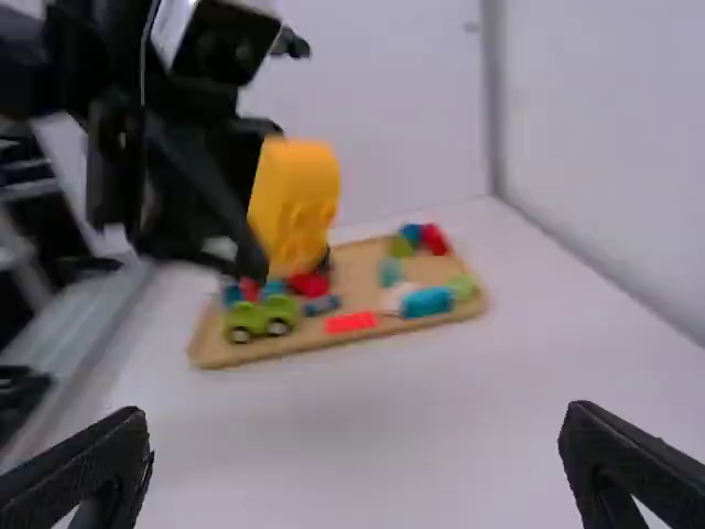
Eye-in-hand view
1. What advance is still needed to bring the fingertips level with the block at pixel 294,197?
10 centimetres.
2. quick check: the block at pixel 294,197 left or right of the tool tip
Left.
3. Before grasping, in my camera's picture, do I need to go up or down to point straight at the block at pixel 294,197?
Up.
